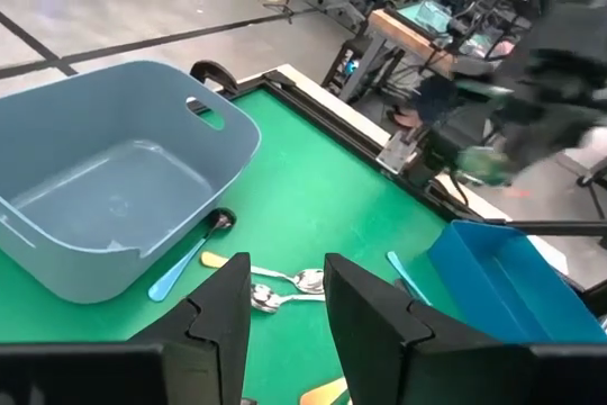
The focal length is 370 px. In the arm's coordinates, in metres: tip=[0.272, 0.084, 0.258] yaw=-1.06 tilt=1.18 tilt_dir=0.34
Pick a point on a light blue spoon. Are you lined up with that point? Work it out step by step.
Light blue spoon: at (178, 268)
Going straight down, the gripper lands: below the picture
Error right in the picture ≈ 0.002 m
Error up in the picture ≈ 0.172 m
Picture right, in the arm's axes = (cos(yaw), sin(yaw)) = (cos(-1.06), sin(-1.06)) = (0.489, -0.872)
Picture up, in the arm's axes = (-sin(yaw), cos(yaw)) = (0.872, 0.489)
Move = error right · picture right + error up · picture up = 0.002 · (0.489, -0.872) + 0.172 · (0.872, 0.489) = (0.151, 0.082) m
Goal = tip + move = (0.272, 0.084) + (0.151, 0.082) = (0.423, 0.166) m
Distance to move = √(0.151² + 0.082²) = 0.172 m
Lined up (within 0.02 m)? 0.172 ≥ 0.02, so no
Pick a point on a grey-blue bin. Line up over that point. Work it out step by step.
Grey-blue bin: at (106, 169)
Going straight down, the gripper lands: below the picture
Error right in the picture ≈ -0.106 m
Error up in the picture ≈ 0.287 m
Picture right, in the arm's axes = (cos(yaw), sin(yaw)) = (cos(-1.06), sin(-1.06)) = (0.489, -0.872)
Picture up, in the arm's axes = (-sin(yaw), cos(yaw)) = (0.872, 0.489)
Move = error right · picture right + error up · picture up = -0.106 · (0.489, -0.872) + 0.287 · (0.872, 0.489) = (0.198, 0.233) m
Goal = tip + move = (0.272, 0.084) + (0.198, 0.233) = (0.470, 0.317) m
Distance to move = √(0.198² + 0.233²) = 0.306 m
Lined up to begin with (within 0.02 m)? 0.306 ≥ 0.02, so no
